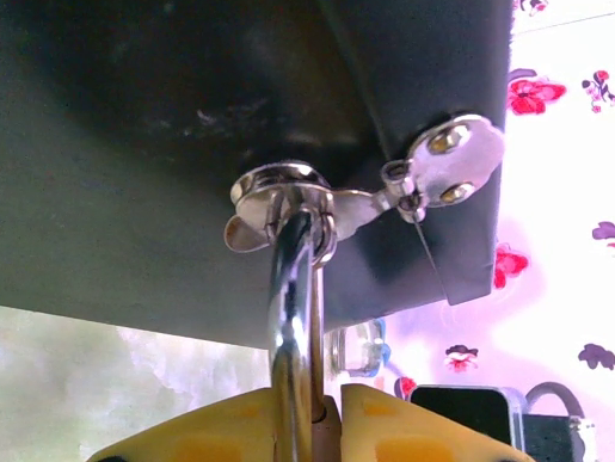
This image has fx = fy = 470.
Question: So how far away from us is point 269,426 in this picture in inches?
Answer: 2.9 in

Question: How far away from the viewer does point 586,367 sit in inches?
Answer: 23.5 in

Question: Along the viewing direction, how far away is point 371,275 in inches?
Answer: 5.2 in

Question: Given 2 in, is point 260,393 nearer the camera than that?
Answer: nope

